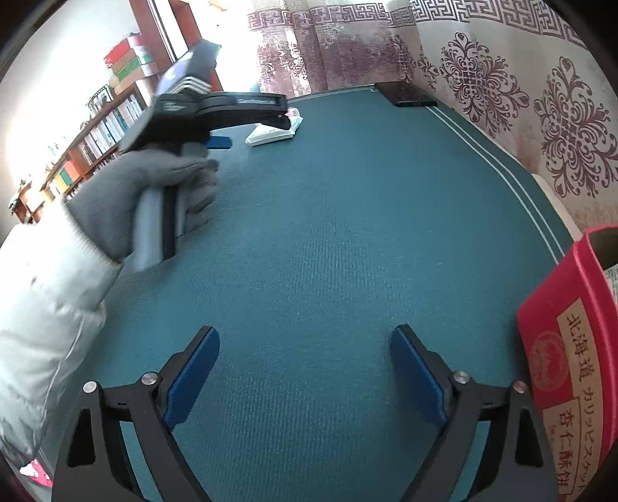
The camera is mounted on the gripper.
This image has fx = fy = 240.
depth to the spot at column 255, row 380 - 11.8 centimetres.
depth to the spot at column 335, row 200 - 19.2 centimetres.
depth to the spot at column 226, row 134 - 40.0 centimetres.
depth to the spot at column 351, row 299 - 13.5 centimetres.
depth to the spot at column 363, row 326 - 12.3 centimetres.
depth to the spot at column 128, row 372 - 13.7 centimetres.
